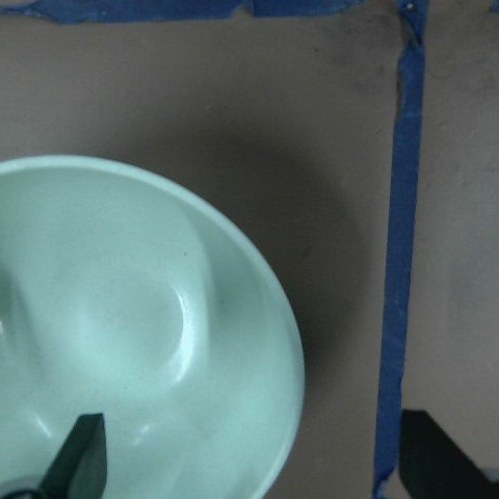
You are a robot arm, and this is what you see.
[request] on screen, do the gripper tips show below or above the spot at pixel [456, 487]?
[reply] Above.
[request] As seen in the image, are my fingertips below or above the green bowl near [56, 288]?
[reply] Below.
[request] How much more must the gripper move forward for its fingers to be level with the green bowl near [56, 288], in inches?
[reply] 1.3 inches.
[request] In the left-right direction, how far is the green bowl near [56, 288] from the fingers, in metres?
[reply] 0.074 metres left.
